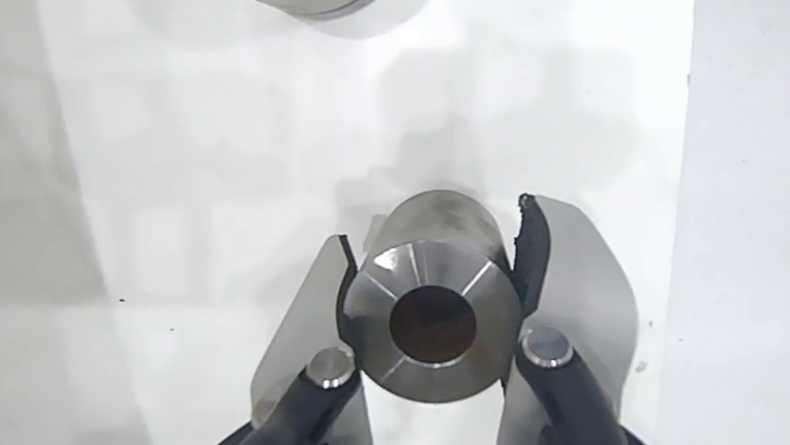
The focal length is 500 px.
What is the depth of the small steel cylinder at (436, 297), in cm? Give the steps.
True size: about 3.4 cm
Opposite edges: (347, 322), (509, 277)
Apparent size = sqrt((509 - 347)^2 + (322 - 277)^2) = 168 px
Distance = focal length * true size / apparent size = 500 * 3.4 / 168 = 10.1 cm
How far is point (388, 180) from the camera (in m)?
0.146
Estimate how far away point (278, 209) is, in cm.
15.3
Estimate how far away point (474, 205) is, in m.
0.128
